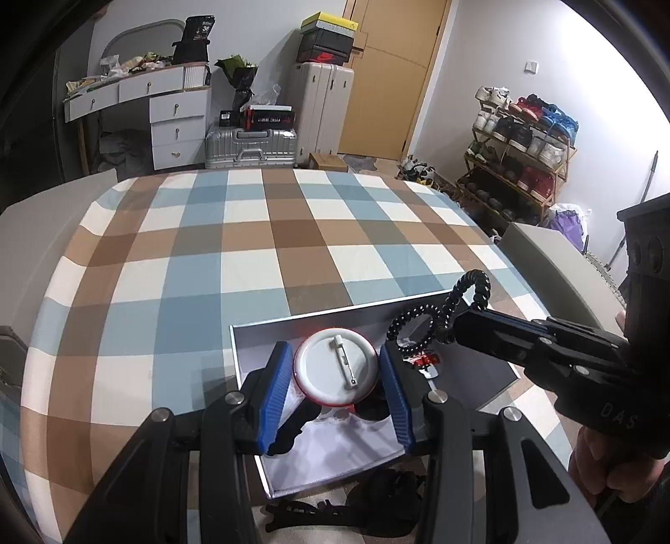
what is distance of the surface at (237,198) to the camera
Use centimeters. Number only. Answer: 36.6
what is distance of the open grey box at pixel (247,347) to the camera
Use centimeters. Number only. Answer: 15.4
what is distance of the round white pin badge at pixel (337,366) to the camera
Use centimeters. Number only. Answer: 12.1
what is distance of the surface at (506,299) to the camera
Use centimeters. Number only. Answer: 32.2
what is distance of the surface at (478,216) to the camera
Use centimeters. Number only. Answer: 145.8
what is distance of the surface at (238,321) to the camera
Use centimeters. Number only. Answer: 21.6
